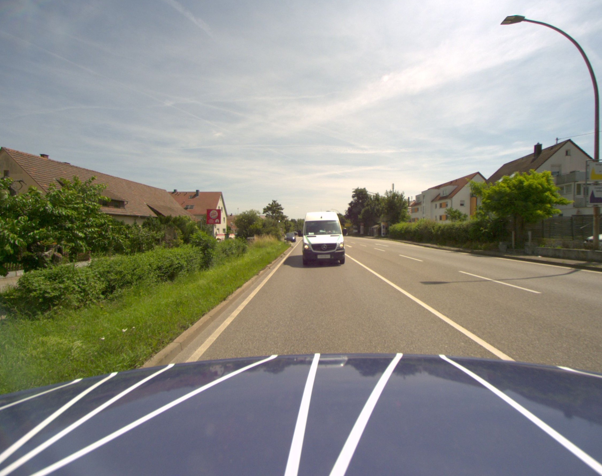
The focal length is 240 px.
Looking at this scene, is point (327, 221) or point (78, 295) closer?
point (78, 295)

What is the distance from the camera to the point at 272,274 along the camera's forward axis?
9.80 meters

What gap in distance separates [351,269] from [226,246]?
9588 millimetres

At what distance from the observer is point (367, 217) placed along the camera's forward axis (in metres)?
58.7

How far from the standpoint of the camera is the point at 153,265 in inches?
341

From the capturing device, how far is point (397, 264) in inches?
437

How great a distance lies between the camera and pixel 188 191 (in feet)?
207

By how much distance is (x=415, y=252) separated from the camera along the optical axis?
16348 mm

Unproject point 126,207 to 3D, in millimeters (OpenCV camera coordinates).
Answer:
(-22833, -3990, 33739)

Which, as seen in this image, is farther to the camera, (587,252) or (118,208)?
(118,208)

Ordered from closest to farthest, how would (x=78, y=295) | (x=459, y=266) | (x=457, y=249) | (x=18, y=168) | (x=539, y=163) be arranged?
(x=78, y=295) → (x=459, y=266) → (x=457, y=249) → (x=18, y=168) → (x=539, y=163)

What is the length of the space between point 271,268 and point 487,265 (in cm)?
927

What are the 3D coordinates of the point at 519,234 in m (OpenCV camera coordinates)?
(12.38, -0.19, 12.86)

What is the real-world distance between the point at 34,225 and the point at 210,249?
656cm

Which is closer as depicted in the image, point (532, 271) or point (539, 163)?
point (532, 271)

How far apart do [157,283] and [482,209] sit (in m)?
18.1

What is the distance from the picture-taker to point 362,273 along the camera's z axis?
9.32 metres

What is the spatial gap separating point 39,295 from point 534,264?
15577 mm

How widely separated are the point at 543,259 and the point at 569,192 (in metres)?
25.6

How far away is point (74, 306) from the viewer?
5790mm

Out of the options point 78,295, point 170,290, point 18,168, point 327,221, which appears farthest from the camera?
point 18,168

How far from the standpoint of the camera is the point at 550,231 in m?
13.1

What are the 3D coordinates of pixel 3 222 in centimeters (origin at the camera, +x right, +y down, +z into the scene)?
(-760, -40, 681)
